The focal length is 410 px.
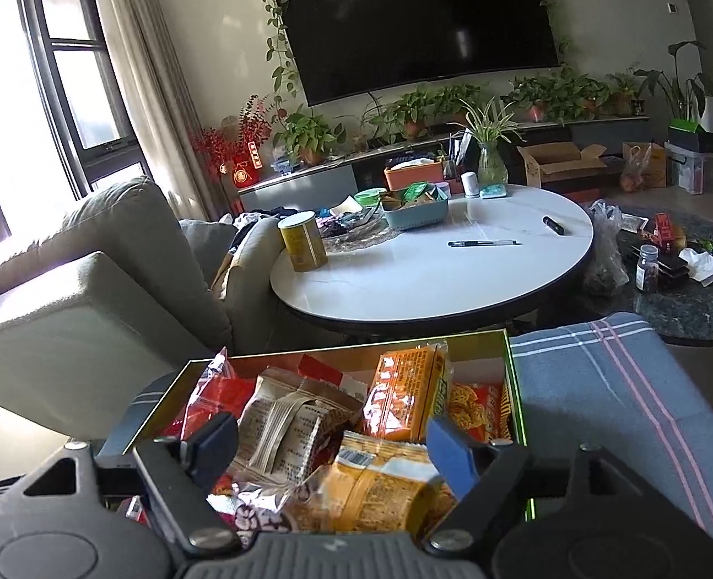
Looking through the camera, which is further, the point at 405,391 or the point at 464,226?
the point at 464,226

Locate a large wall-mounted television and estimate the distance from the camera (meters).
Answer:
(416, 22), 1.995 meters

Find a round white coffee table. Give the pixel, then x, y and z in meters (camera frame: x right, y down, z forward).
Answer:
(438,270), at (0.153, -0.036, 0.751)

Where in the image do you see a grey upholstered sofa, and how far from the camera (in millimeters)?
(69, 298), 393 millimeters

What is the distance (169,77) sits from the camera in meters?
2.000

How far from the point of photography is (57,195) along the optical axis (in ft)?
4.608

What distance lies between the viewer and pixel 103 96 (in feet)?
5.807

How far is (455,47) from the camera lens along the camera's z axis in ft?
6.756

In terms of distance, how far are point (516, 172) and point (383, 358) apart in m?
2.195

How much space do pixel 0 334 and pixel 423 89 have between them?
232.2 cm

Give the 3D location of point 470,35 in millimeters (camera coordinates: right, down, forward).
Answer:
(685, -1506, 2018)

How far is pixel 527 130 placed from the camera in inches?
82.34

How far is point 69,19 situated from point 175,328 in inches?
86.27

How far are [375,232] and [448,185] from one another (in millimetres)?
285

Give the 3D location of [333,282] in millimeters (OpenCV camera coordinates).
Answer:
(-46, -13, 816)

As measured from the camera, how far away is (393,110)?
2.172m

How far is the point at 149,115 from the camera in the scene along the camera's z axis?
187.8 centimetres

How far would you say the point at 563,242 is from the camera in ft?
2.414

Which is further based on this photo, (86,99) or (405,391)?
(86,99)

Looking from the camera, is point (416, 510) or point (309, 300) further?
point (309, 300)
